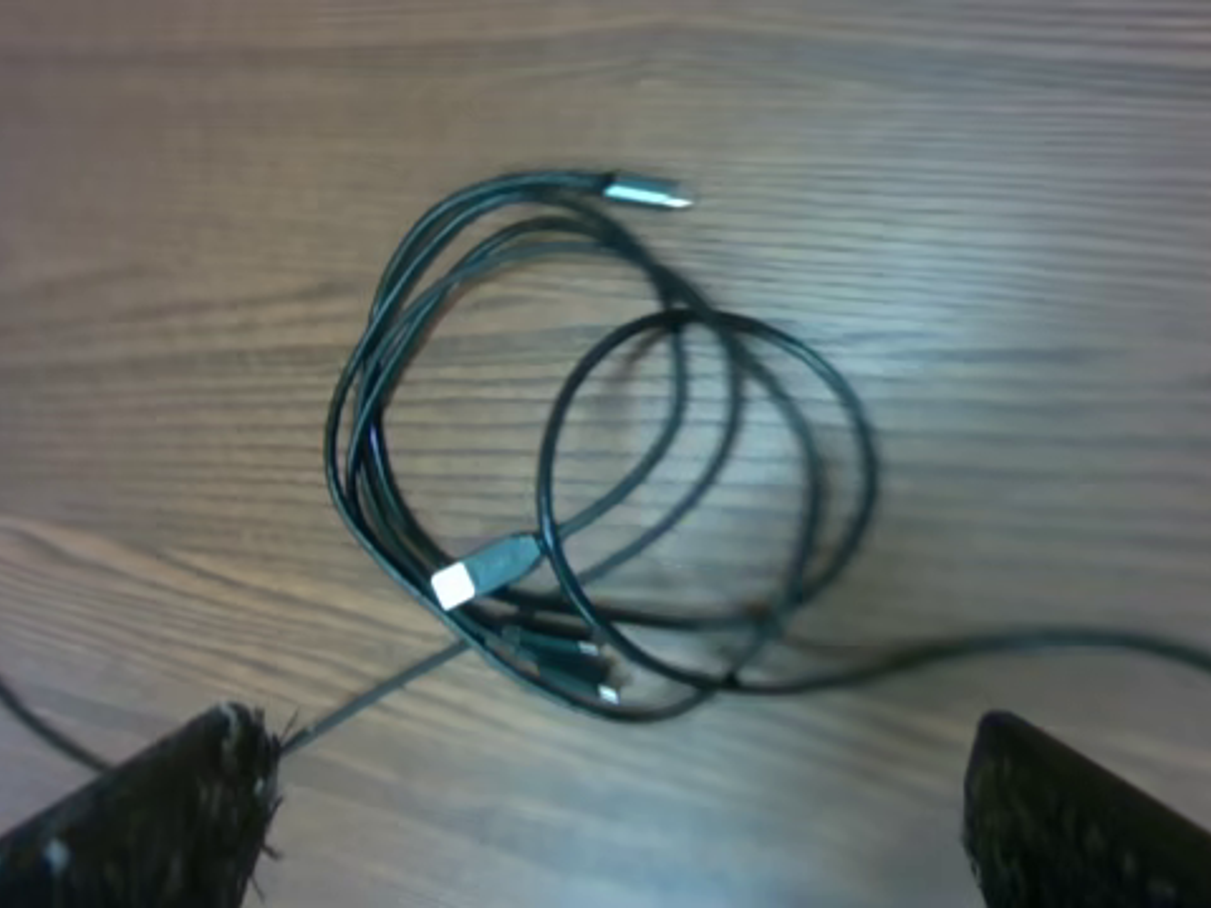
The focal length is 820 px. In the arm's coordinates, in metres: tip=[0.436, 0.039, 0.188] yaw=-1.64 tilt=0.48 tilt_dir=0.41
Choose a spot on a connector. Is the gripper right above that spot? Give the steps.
Connector: pixel (498, 566)
Where the gripper would land: (765, 547)
Error right in the picture: about -0.095 m
Error up in the picture: about -0.010 m
Picture right, in the arm's axes = (cos(yaw), sin(yaw)) = (cos(-1.64), sin(-1.64)) = (-0.069, -0.998)
Picture up, in the arm's axes = (-sin(yaw), cos(yaw)) = (0.998, -0.069)
Move = error right * picture right + error up * picture up = -0.095 * (-0.069, -0.998) + (-0.010) * (0.998, -0.069) = (-0.003, 0.096) m
New position = tip + move = (0.436, 0.039) + (-0.003, 0.096) = (0.433, 0.135) m
Distance to move = sqrt((-0.003)^2 + 0.096^2) = 0.096 m
Lined up (within 0.02 m)? 0.096 >= 0.02, so no
